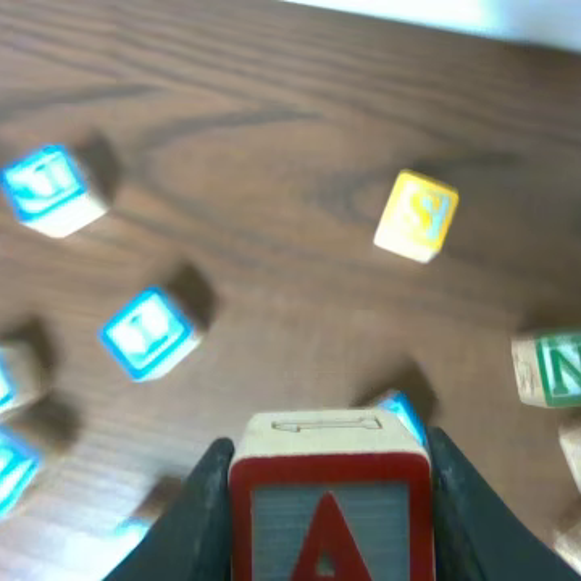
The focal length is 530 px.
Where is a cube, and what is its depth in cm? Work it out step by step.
Position in the image: (52, 194)
Opposite edges: (28, 155), (73, 232)
Size in pixels = √((73 − 28)² + (232 − 155)²) = 89 px
Physical size ≈ 4.2 cm
Depth = focal length × physical size ÷ size in pixels = 530 × 4.2 ÷ 89 = 25.0 cm
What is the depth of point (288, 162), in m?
0.279
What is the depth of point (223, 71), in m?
0.286
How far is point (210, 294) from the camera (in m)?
0.269
